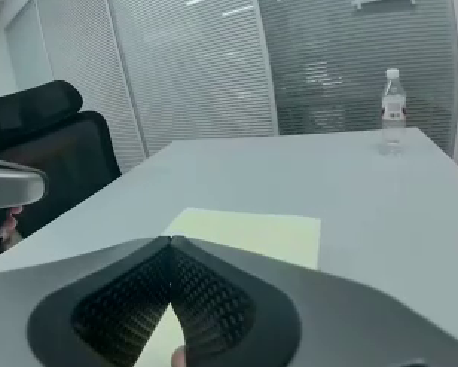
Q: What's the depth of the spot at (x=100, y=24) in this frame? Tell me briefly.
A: It's 128.7 centimetres away.
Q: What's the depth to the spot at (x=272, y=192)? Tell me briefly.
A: Depth: 54.8 centimetres.
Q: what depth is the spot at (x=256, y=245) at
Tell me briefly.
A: 32.7 centimetres from the camera.
